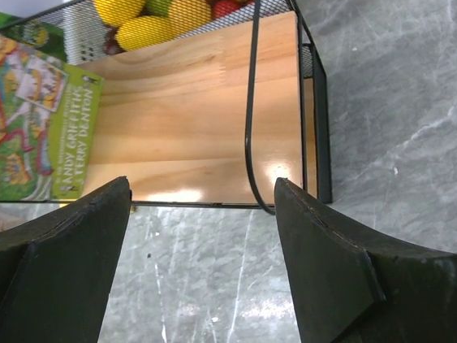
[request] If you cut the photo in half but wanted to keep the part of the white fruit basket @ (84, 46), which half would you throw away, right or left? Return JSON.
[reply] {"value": "right"}
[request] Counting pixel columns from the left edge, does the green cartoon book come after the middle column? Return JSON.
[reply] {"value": "no"}
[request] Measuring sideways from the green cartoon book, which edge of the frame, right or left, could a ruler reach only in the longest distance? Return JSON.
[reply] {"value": "right"}
